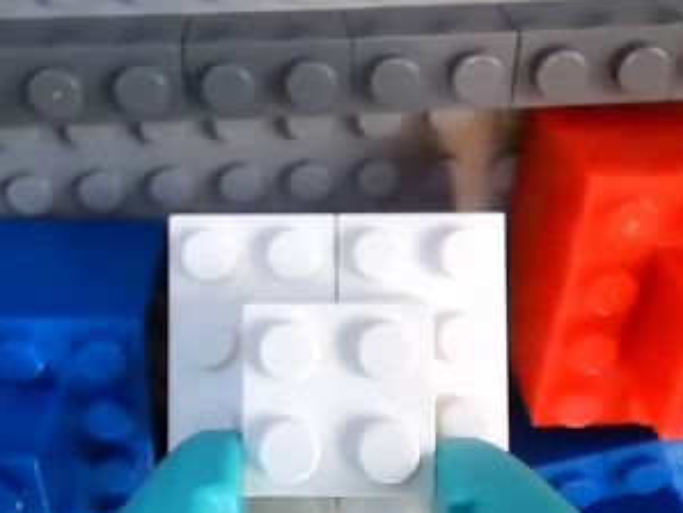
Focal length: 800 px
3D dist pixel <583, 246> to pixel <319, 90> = 3 cm.
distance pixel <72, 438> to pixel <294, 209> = 4 cm.
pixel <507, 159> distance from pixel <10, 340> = 6 cm.
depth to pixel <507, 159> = 10 cm.
